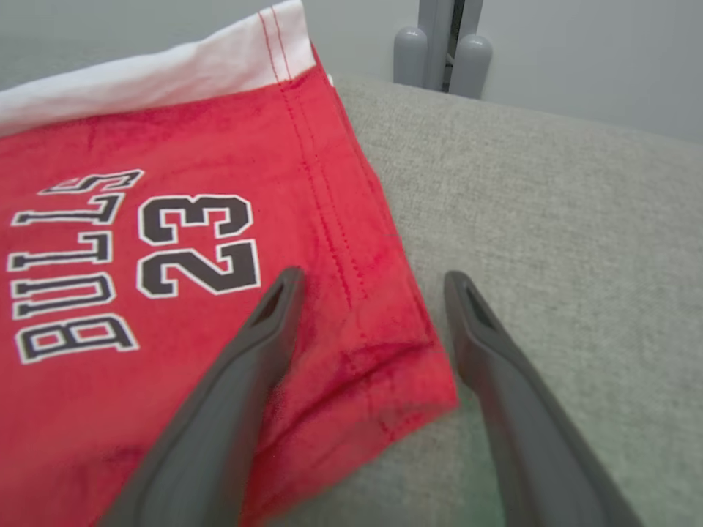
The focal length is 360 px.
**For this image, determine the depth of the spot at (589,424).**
The spot at (589,424) sits 8.5 centimeters from the camera.

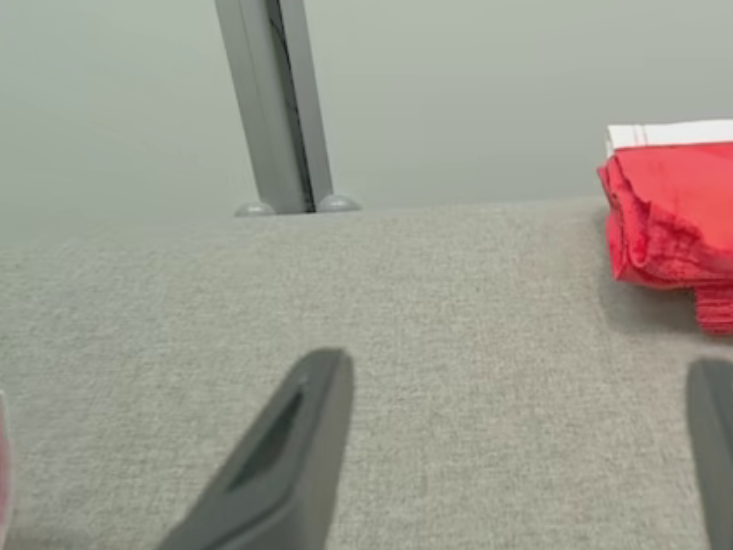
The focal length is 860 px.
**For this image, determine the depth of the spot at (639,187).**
The spot at (639,187) sits 30.7 centimeters from the camera.

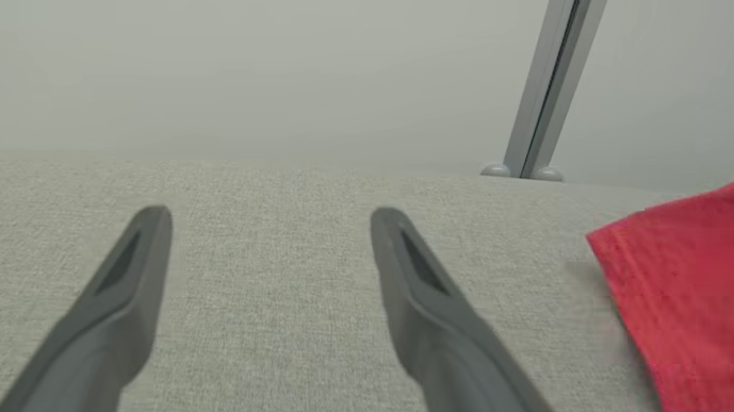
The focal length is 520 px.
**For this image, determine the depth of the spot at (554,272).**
The spot at (554,272) sits 31.7 centimeters from the camera.

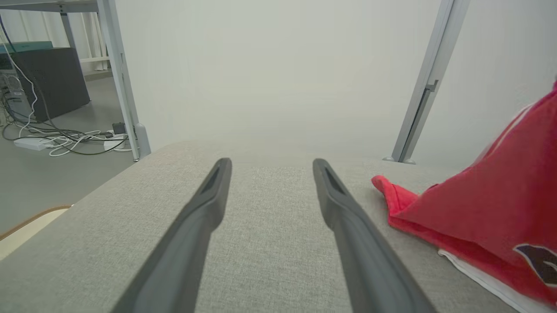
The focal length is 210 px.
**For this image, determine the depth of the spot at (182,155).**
The spot at (182,155) sits 42.1 centimeters from the camera.

